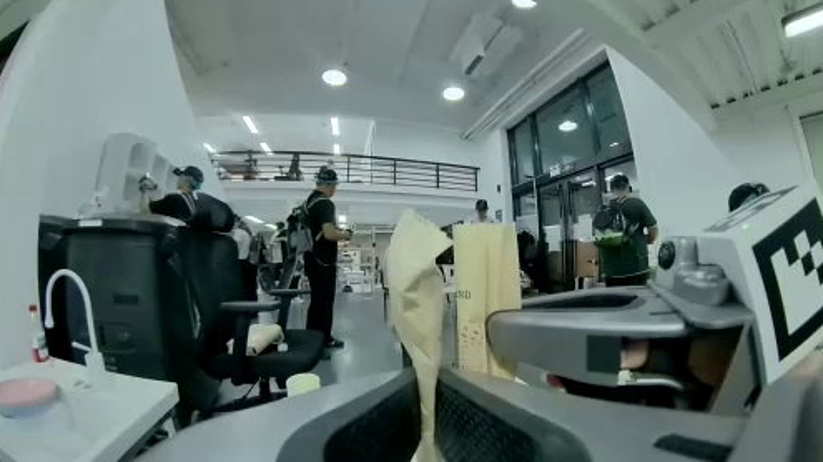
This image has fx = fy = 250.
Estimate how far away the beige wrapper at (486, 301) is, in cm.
16.0
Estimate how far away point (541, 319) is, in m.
0.121
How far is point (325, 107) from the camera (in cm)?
602.3
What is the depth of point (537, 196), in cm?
551.8
